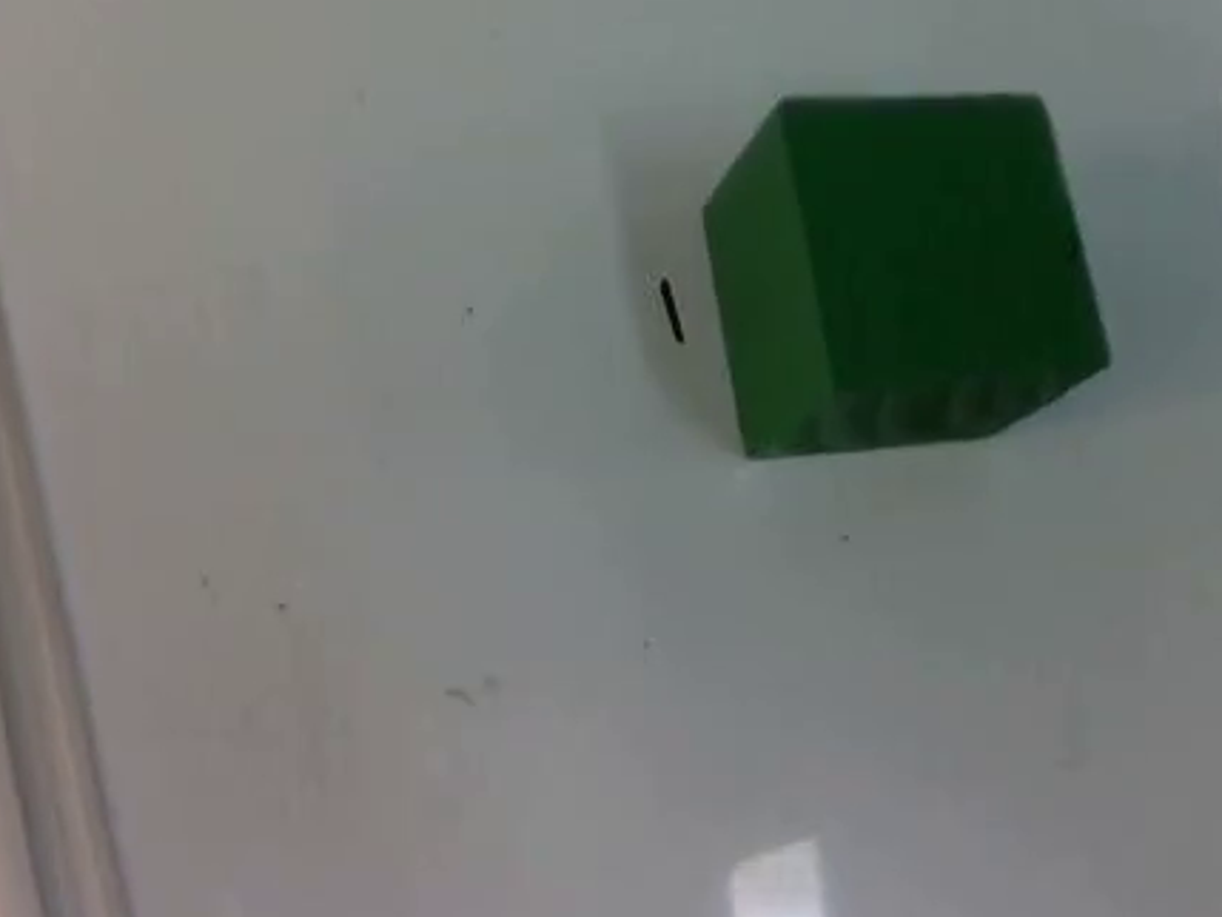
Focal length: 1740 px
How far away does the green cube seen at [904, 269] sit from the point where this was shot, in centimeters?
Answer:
27.5 cm
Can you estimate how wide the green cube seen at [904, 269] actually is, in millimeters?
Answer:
66 mm
